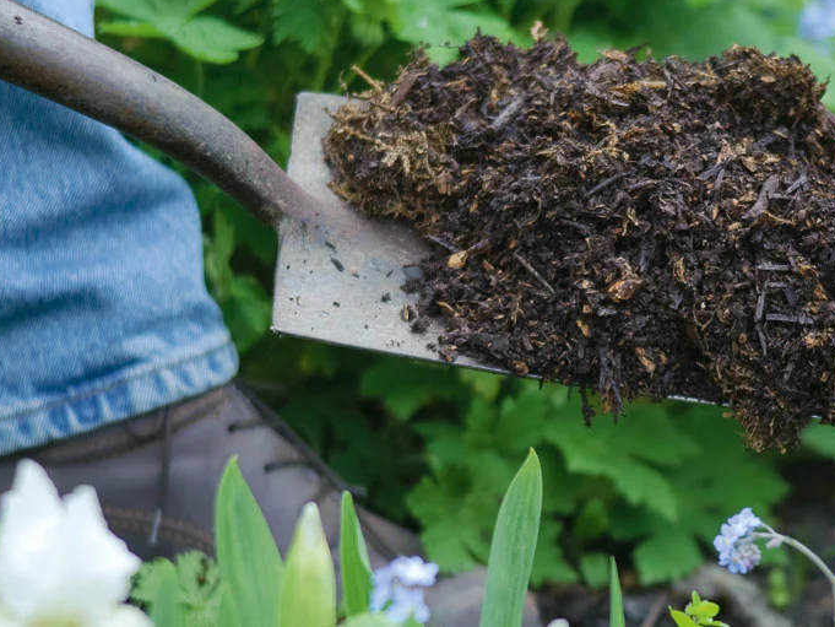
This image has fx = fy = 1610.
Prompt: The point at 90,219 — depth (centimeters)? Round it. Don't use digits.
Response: seventy-two centimetres

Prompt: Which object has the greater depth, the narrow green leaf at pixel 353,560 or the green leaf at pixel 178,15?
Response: the green leaf

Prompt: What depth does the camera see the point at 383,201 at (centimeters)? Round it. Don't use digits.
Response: seventy-one centimetres

